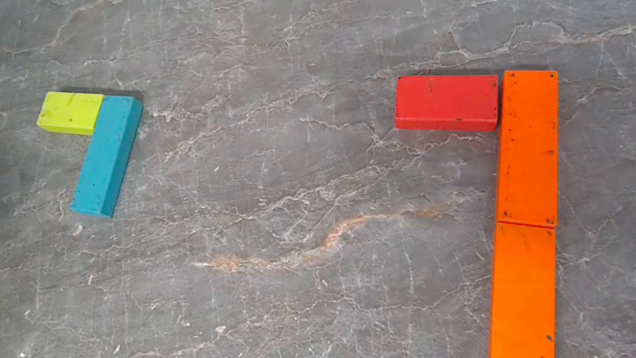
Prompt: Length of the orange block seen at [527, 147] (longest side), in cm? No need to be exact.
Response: 9cm

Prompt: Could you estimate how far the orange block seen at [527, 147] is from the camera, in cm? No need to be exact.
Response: 26cm

